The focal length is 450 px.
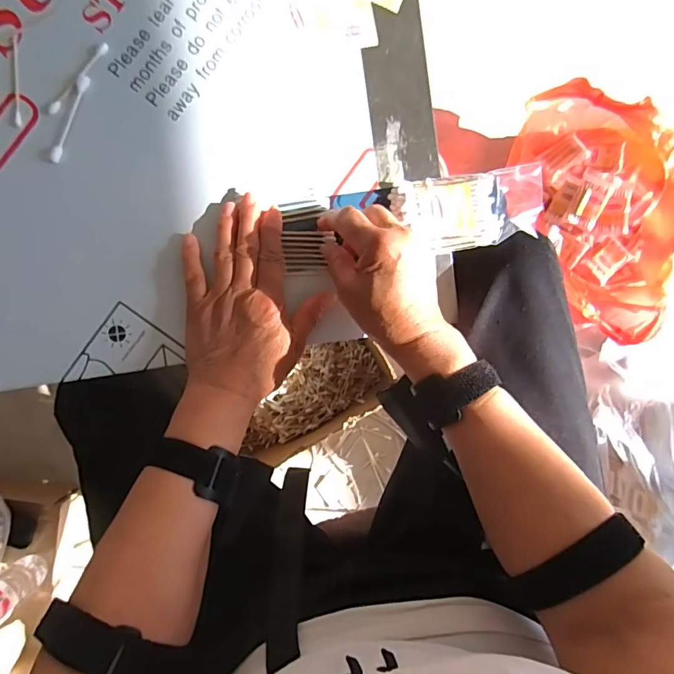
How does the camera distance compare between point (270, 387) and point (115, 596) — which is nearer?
point (115, 596)

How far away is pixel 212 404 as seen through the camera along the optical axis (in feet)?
1.06

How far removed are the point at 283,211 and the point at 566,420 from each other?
0.28 metres

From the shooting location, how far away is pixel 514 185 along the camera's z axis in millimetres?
382

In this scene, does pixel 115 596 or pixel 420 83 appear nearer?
pixel 115 596

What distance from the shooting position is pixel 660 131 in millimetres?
674

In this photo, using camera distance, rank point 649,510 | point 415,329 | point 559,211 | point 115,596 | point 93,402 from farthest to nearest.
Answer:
point 559,211 → point 649,510 → point 93,402 → point 415,329 → point 115,596

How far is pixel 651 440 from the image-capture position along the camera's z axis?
25.98 inches

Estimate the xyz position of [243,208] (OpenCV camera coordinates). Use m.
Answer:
(-0.077, -0.106, 0.367)

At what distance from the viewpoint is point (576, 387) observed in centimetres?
36.3

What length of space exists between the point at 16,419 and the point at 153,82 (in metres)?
0.73

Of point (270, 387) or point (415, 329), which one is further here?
point (270, 387)

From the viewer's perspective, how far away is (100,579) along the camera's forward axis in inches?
10.18

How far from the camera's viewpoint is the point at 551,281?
37.2 centimetres

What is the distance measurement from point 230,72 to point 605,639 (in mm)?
463

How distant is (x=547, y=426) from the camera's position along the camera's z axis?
0.35 m

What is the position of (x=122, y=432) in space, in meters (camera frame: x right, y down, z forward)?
(-0.210, 0.093, 0.437)

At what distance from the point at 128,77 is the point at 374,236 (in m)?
0.25

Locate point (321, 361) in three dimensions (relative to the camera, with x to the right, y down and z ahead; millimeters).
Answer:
(-27, 41, 759)

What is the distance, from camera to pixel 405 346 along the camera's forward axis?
320 millimetres

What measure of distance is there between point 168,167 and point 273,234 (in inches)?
4.11

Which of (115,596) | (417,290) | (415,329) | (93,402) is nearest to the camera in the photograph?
(115,596)

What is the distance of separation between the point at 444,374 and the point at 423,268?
3.89 inches
